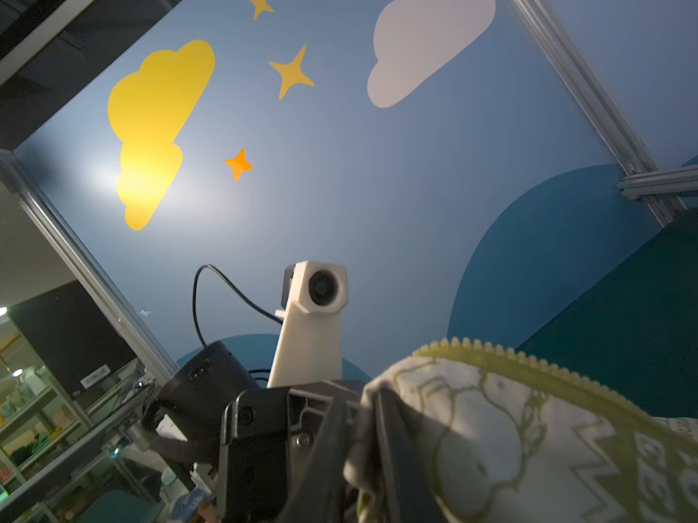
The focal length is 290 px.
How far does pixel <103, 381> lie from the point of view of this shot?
Pixel <103, 381> sits about 28.3 inches away.
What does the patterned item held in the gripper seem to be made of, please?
It seems to be made of fabric.
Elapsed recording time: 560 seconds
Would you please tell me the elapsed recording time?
560 seconds
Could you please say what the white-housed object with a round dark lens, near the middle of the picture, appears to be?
It appears to be a small camera on a white mount.
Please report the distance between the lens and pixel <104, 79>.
Looks like 23.6 inches.
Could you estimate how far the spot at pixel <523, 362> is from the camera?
Approximately 3.8 inches.
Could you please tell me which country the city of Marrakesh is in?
Morocco
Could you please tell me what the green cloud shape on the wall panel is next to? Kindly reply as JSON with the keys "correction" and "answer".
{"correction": "There is no green cloud shape on the panel; the cloud shapes are yellow and whitish.", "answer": "The yellow cloud is next to some yellow and orange star shapes."}
